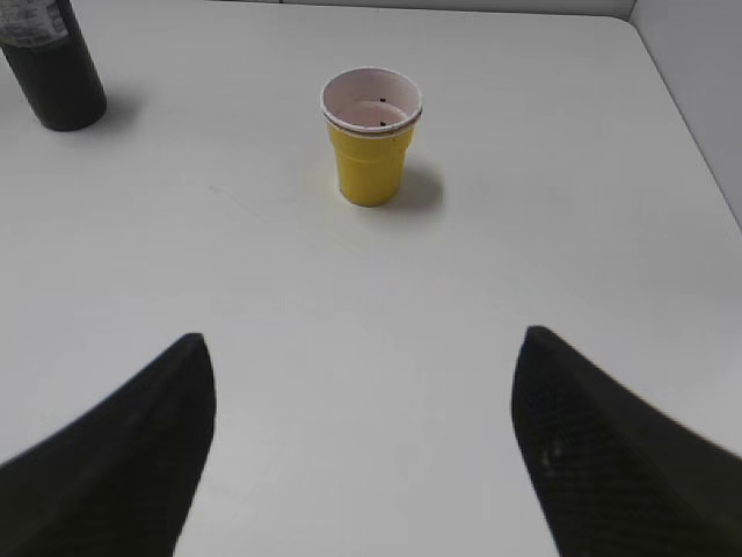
the bottle left/right of gripper - Left
the bottle approach depth from the jaw tips - 35.5 centimeters
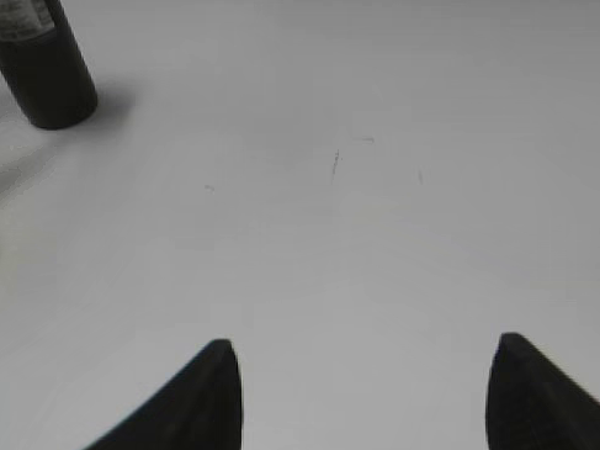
the bottle left/right of gripper - Left
the bottle approach depth from the jaw tips - 35.6 centimeters
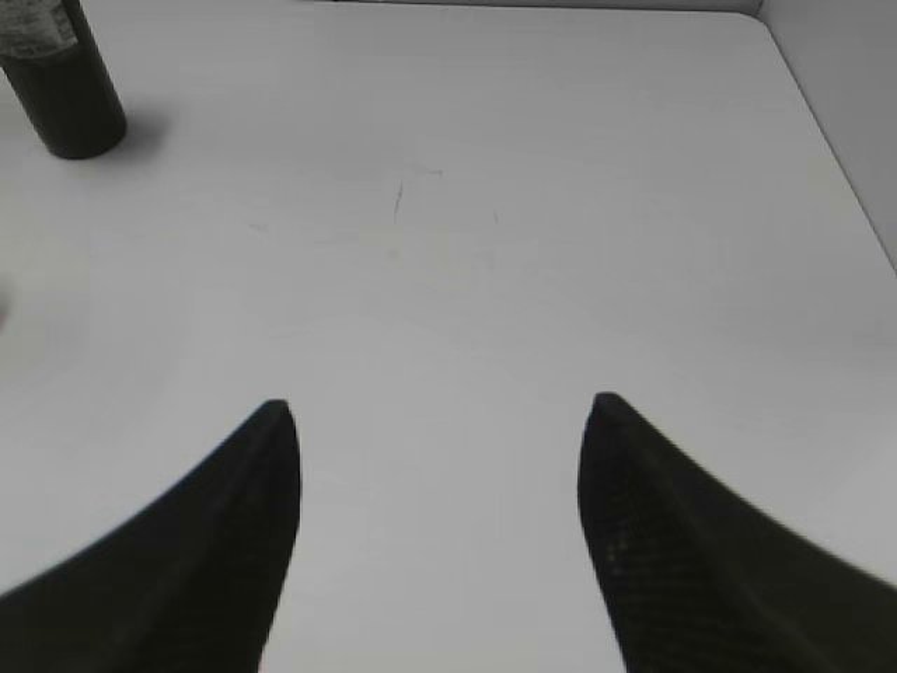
the bottle left/right of gripper - Left
the bottle approach depth from the jaw tips - 36.0 centimeters
